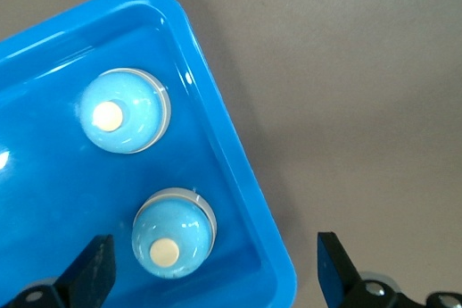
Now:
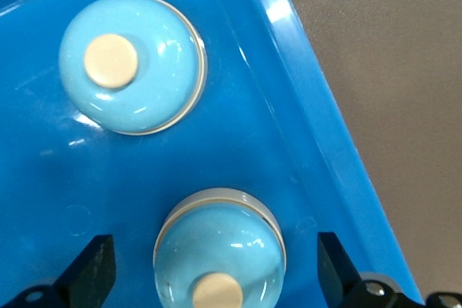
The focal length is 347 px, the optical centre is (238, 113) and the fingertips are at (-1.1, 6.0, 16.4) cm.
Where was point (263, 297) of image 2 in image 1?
[194, 253]
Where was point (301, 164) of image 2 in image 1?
[226, 174]
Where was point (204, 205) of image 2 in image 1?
[163, 198]
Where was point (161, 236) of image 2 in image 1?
[138, 216]
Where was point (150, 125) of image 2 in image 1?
[134, 148]
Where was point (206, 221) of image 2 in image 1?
[162, 208]
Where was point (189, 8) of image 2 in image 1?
[158, 71]
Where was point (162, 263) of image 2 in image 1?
[136, 232]
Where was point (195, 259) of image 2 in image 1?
[154, 230]
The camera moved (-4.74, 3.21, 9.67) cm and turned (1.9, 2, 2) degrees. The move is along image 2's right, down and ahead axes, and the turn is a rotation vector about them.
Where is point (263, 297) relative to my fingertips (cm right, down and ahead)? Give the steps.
Match in image 1: (194, 253)
Lens distortion: small
Corrected for the turn = (194, 253) rotated by (-1.9, -2, -2) degrees = (186, 269)
Shift in x = 186 − 263 = -77 px
Pixels from centre = 186 − 238 = -52 px
Depth = (focal length × move right − pixels from centre × move ahead) / shift = (347 × (-4.74) − (-52) × 9.67) / (-77) = (-1644.78 − (-502.84)) / (-77) = -1141.94 / (-77) = 14.8 cm
Right of the camera = (x − centre x) × depth / focal length = (263 − 238) × 14.8 / 347 = 1.1 cm
Down from the camera = (y − centre y) × depth / focal length = (297 − 113) × 14.8 / 347 = 7.8 cm
From the fingertips = (right, down, depth) − fingertips = (1.1, 7.8, 14.8) − (-1.1, 6.0, 16.4) = (2.2, 1.8, -1.6) cm
Would the fingertips close on that exact spot? maybe
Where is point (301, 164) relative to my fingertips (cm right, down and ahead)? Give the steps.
Match in image 1: (226, 174)
Lens distortion: small
Corrected for the turn = (226, 174) rotated by (-1.9, -2, -2) degrees = (216, 187)
Shift in x = 216 − 301 = -85 px
Pixels from centre = 216 − 238 = -22 px
Depth = (focal length × move right − pixels from centre × move ahead) / shift = (347 × (-4.74) − (-22) × 9.67) / (-85) = (-1644.78 − (-212.74)) / (-85) = -1432.04 / (-85) = 16.8 cm
Right of the camera = (x − centre x) × depth / focal length = (301 − 238) × 16.8 / 347 = 3.1 cm
Down from the camera = (y − centre y) × depth / focal length = (164 − 113) × 16.8 / 347 = 2.5 cm
From the fingertips = (right, down, depth) − fingertips = (3.1, 2.5, 16.8) − (-1.1, 6.0, 16.4) = (4.2, -3.5, 0.4) cm
Would the fingertips close on that exact spot? no
